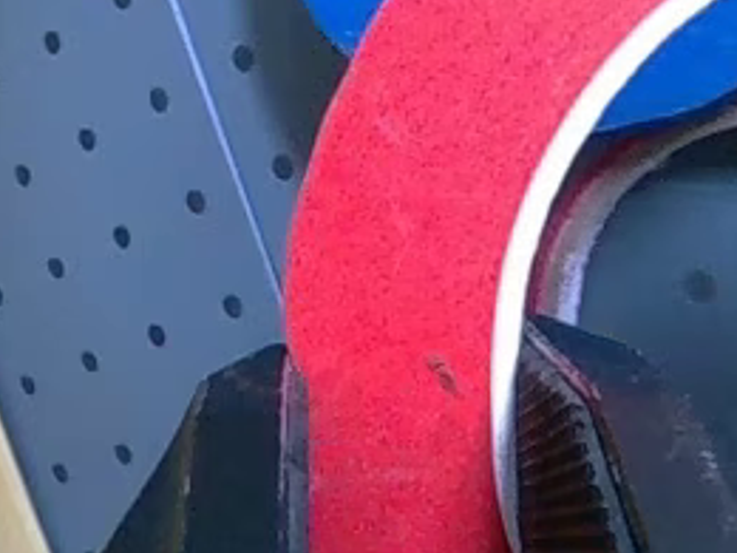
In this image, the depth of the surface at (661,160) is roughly 7in.
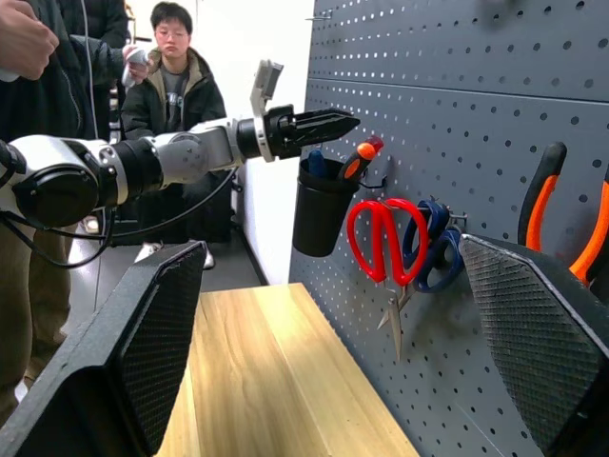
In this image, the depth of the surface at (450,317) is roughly 15in.
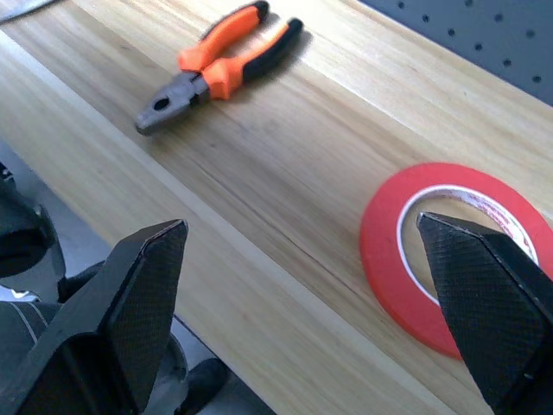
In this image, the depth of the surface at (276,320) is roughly 7in.
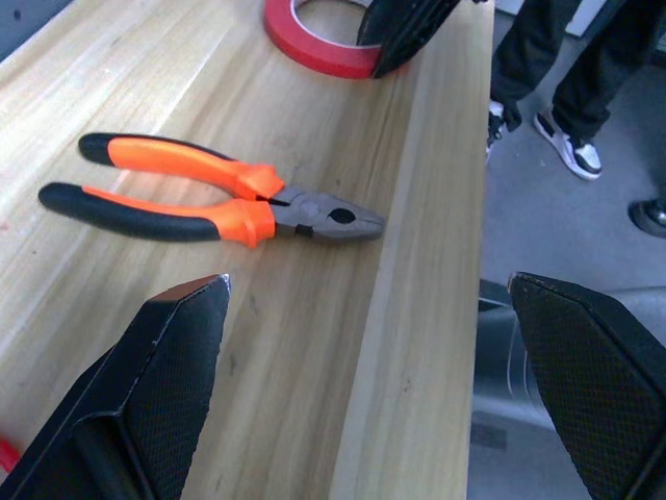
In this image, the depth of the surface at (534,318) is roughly 4in.
